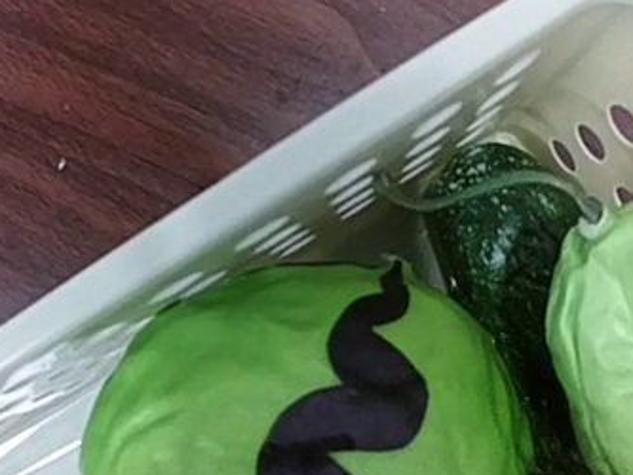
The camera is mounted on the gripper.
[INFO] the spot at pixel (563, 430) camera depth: 4.4 inches
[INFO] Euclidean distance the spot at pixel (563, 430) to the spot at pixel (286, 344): 2.4 inches
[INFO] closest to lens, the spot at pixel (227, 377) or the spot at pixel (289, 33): the spot at pixel (227, 377)
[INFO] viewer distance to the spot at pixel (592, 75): 4.0 inches
